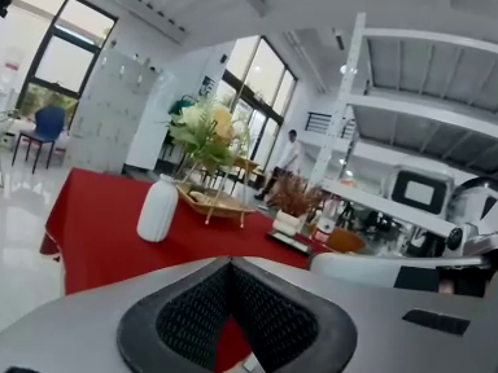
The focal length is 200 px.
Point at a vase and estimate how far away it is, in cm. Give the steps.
Pixel: (158, 207)
Endpoints: (142, 203), (174, 214)
Apparent size = √((174 − 142)² + (214 − 203)²) = 34 px
True size ≈ 6.2 cm
Depth = focal length × true size / apparent size = 200 × 6.2 / 34 = 36.5 cm
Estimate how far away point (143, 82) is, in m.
2.776
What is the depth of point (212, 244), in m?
0.429
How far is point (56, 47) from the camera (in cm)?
228.5
